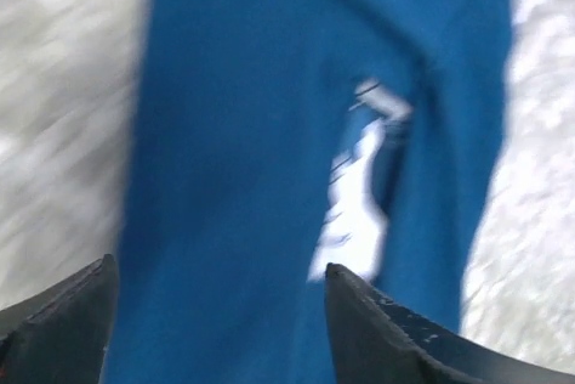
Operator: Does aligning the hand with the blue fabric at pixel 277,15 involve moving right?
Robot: yes
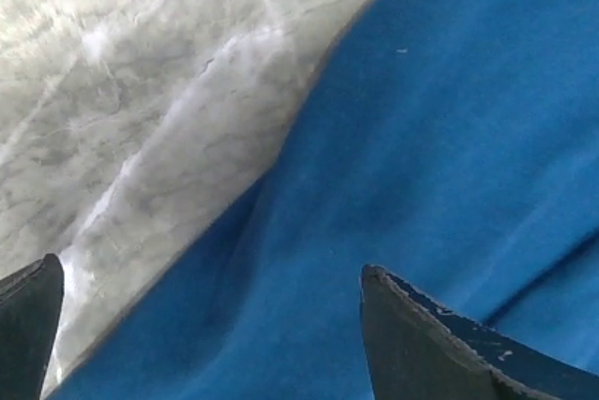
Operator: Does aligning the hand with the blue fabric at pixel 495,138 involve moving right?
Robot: yes
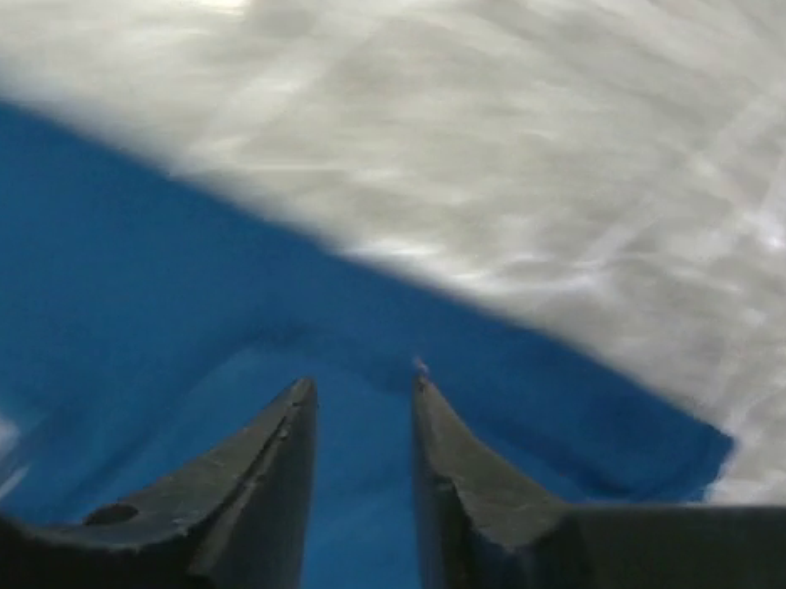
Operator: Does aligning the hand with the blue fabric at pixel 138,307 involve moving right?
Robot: no
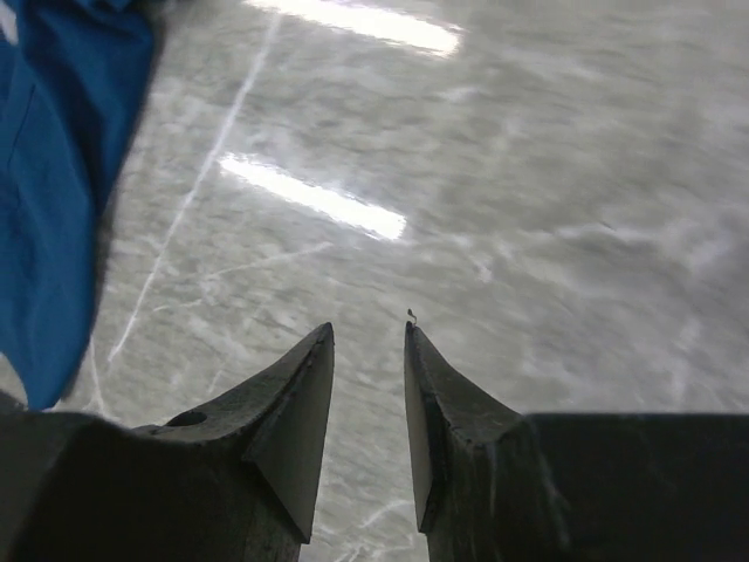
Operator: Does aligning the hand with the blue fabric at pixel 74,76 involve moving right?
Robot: no
